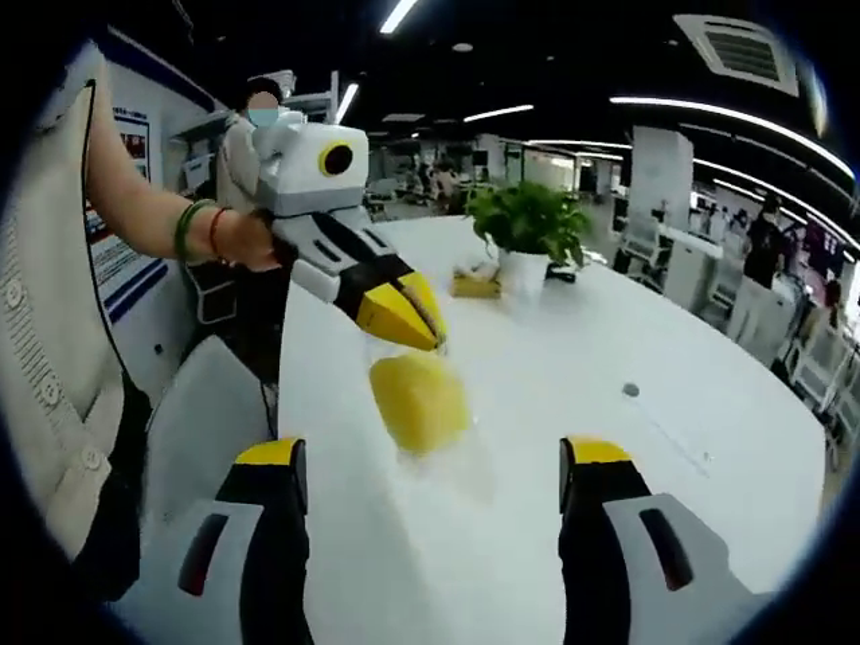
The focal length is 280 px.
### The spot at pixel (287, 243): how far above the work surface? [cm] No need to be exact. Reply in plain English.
It's 30 cm up.

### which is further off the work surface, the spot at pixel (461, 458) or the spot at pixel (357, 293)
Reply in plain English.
It's the spot at pixel (357, 293).

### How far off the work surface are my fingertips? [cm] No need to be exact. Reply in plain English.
I'd estimate 23 cm.

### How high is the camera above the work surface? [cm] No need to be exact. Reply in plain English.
The camera is at 34 cm.

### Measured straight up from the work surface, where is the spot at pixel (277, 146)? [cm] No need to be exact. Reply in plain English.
It's 37 cm up.

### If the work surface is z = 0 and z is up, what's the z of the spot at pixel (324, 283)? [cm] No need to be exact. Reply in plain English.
It's 28 cm up.

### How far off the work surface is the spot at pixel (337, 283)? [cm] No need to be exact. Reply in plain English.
Its height is 28 cm.

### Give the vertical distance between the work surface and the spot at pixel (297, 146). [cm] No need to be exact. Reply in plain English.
Its height is 37 cm.

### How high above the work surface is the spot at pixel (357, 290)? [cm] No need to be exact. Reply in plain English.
It's 28 cm up.

